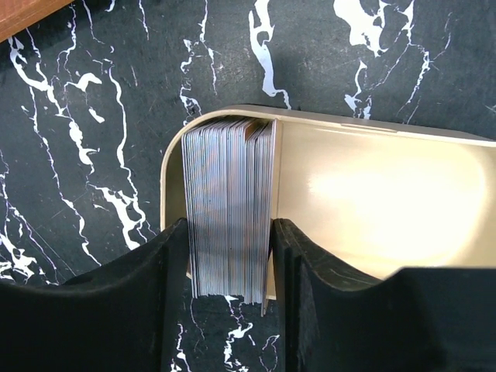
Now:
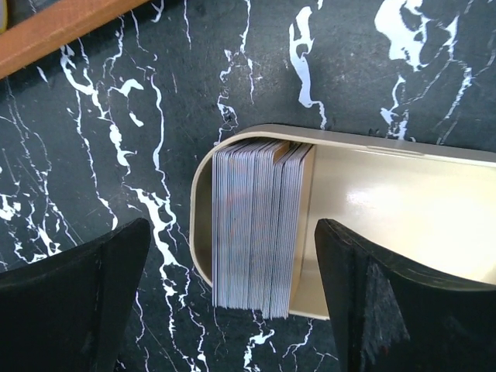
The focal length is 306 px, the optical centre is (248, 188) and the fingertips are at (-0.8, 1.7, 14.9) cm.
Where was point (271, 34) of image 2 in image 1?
[231, 22]
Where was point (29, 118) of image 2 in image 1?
out of view
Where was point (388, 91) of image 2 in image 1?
[351, 77]
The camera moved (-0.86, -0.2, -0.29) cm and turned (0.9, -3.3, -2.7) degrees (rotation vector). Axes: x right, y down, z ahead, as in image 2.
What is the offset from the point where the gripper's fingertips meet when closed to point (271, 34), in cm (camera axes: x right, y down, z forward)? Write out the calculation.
Match in image 1: (231, 22)
Lens distortion: small
With the camera's turn undone = (231, 22) rotated by (-0.9, 3.3, 2.7) degrees = (256, 28)
Disparity in x = 256 - 271 = -15 px
Pixels from centre = 256 - 248 = 8 px
Depth = (focal length * move right - pixels from centre * move ahead) / disparity = (306 * (-0.86) - 8 * (-0.29)) / (-15) = (-263.16 - (-2.32)) / (-15) = -260.84 / (-15) = 17.4 cm
Right of the camera = (x - centre x) * depth / focal length = (271 - 248) * 17.4 / 306 = 1.3 cm
Down from the camera = (y - centre y) * depth / focal length = (34 - 188) * 17.4 / 306 = -8.8 cm
From the fingertips = (right, down, depth) - fingertips = (1.3, -8.8, 17.4) - (-0.8, 1.7, 14.9) = (2.1, -10.5, 2.5) cm
Would the fingertips close on that exact spot? no
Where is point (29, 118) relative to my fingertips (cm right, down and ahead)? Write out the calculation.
Match in image 1: out of view, so can't triangulate
Depth ~ 21.0 cm
Right of the camera ~ -15.2 cm
Down from the camera ~ -4.9 cm
From the fingertips = (right, down, depth) - fingertips = (-15.2, -4.9, 21.0) - (-0.8, 1.7, 14.9) = (-14.4, -6.6, 6.1) cm
Would the fingertips close on that exact spot? no
